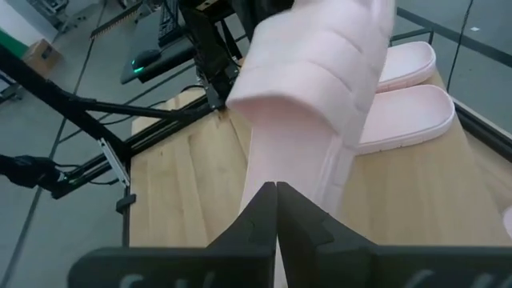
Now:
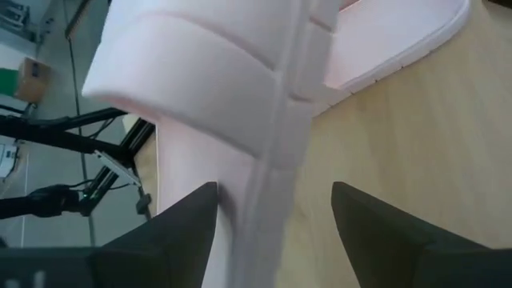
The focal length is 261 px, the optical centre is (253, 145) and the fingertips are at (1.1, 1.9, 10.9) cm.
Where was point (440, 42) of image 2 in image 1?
[430, 137]
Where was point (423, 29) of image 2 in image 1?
[421, 124]
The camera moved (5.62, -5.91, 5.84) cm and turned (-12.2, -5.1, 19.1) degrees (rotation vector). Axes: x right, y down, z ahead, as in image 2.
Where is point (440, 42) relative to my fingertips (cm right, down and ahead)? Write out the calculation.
In image 1: (430, 137)
Lens distortion: small
Without the rotation = (430, 137) rotated by (12.2, 5.1, -19.1) degrees = (453, 8)
Disparity in y = 8 - 42 = -34 px
Pixels from centre = 8 - 145 = -137 px
Depth = (focal length * move down - pixels from centre * move ahead) / disparity = (261 * (-5.91) - (-137) * 5.84) / (-34) = (-1542.51 - (-800.08)) / (-34) = -742.43 / (-34) = 21.8 cm
Right of the camera ~ 15.8 cm
Down from the camera ~ -8.7 cm
Offset = (right, down, depth) - fingertips = (15.8, -8.7, 21.8) - (1.1, 1.9, 10.9) = (14.7, -10.6, 10.9) cm
Between the fingers? no
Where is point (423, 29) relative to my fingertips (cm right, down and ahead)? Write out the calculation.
In image 1: (421, 124)
Lens distortion: small
Without the rotation = (421, 124) rotated by (12.2, 5.1, -19.1) degrees = (440, -3)
Disparity in y = -3 - 29 = -32 px
Pixels from centre = -3 - 145 = -148 px
Depth = (focal length * move down - pixels from centre * move ahead) / disparity = (261 * (-5.91) - (-148) * 5.84) / (-32) = (-1542.51 - (-864.32)) / (-32) = -678.19 / (-32) = 21.2 cm
Right of the camera ~ 14.0 cm
Down from the camera ~ -9.6 cm
Offset = (right, down, depth) - fingertips = (14.0, -9.6, 21.2) - (1.1, 1.9, 10.9) = (12.9, -11.5, 10.3) cm
Between the fingers? no
